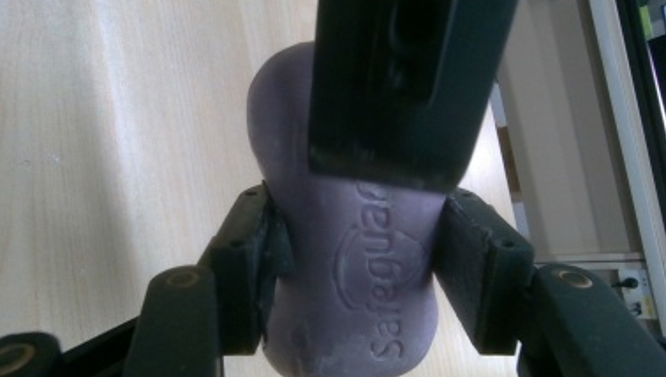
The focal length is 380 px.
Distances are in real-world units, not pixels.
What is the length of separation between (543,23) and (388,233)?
95.2 cm

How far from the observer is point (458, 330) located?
0.370 metres

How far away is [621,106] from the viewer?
0.702 metres

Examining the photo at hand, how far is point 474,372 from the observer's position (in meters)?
0.386

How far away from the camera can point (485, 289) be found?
2.72 inches

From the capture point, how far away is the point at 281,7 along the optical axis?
0.811ft

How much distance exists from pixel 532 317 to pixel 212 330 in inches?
2.05

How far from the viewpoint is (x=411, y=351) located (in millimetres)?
92

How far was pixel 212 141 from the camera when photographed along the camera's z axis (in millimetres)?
196

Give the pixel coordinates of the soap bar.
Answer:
[362,275]

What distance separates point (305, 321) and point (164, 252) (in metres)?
0.111

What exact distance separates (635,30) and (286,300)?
0.879 metres

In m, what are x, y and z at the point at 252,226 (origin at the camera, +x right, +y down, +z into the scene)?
(-0.015, 0.007, 0.072)

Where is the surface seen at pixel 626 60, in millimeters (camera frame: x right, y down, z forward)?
(525, -229, 699)

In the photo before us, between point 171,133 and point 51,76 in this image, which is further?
point 171,133

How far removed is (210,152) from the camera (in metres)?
0.195

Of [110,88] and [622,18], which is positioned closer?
[110,88]

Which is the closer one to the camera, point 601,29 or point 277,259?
point 277,259
